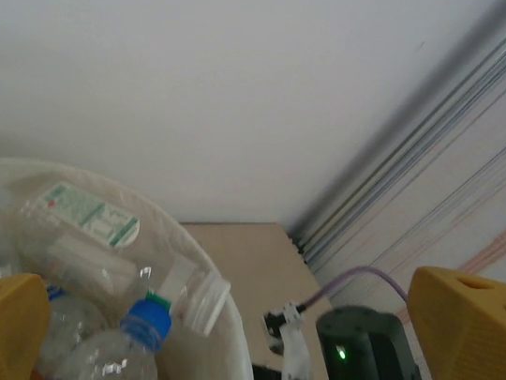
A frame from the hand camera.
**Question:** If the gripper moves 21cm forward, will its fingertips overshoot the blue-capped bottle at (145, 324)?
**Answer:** yes

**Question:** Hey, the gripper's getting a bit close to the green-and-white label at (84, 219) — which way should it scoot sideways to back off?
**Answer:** right

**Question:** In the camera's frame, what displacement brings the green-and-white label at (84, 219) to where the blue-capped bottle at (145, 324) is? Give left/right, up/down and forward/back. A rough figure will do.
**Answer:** 5cm right; 6cm down; 3cm back

